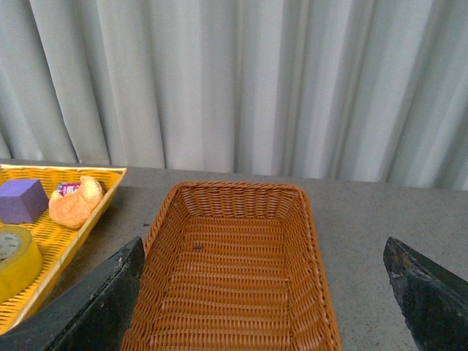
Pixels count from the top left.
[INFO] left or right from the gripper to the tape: Left.
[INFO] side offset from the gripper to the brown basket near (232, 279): Left 0.4 in.
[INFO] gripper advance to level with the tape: 8.4 in.
